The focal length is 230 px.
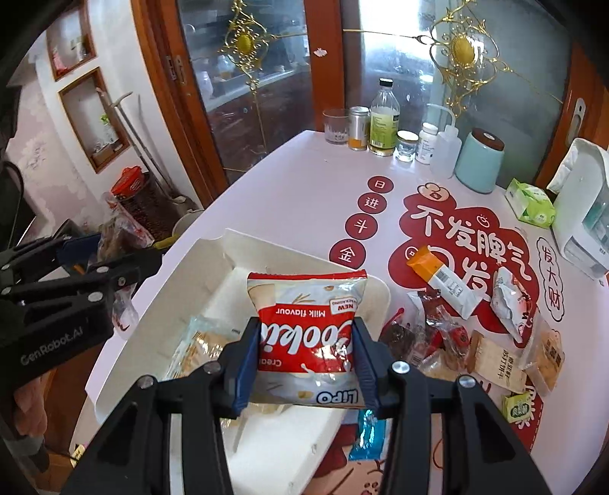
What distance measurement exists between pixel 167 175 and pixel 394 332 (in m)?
1.50

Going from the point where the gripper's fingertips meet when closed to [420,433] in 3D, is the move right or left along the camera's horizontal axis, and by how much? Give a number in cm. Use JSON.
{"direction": "right", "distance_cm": 3.0}

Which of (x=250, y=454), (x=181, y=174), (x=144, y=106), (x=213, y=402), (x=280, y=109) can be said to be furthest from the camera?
(x=181, y=174)

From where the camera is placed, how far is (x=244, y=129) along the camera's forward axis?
0.82 m

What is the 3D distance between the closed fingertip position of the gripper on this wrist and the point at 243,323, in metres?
0.20

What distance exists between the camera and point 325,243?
0.38 meters

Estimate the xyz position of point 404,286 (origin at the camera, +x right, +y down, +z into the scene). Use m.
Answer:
(0.143, 0.036, 0.317)

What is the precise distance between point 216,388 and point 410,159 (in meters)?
0.61

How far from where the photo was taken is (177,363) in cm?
23.8

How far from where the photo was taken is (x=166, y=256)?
395mm

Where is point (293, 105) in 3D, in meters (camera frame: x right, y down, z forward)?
(-0.039, -0.518, 0.642)

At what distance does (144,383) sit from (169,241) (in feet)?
4.31

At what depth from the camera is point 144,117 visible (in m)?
0.88

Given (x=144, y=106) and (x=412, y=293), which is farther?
(x=144, y=106)

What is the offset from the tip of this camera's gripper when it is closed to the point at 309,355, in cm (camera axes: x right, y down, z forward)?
(0.1, 0.8, -2.5)

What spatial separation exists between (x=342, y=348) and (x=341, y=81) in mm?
645

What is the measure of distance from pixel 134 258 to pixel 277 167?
0.47 m

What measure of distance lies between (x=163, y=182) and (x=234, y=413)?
1.53 metres

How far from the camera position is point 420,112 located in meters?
0.46

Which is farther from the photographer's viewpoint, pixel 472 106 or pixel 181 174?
pixel 181 174

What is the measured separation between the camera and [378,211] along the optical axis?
408mm

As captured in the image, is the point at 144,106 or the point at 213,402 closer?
the point at 213,402

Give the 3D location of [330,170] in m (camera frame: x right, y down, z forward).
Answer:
(0.056, -0.208, 0.498)

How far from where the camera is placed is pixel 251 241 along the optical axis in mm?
283

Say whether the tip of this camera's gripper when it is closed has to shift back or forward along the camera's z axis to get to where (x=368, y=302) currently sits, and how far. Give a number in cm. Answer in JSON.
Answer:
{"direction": "forward", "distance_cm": 13.1}

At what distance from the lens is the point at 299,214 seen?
419 millimetres

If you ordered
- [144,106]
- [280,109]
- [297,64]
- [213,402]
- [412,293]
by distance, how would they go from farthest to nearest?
[144,106]
[280,109]
[297,64]
[412,293]
[213,402]
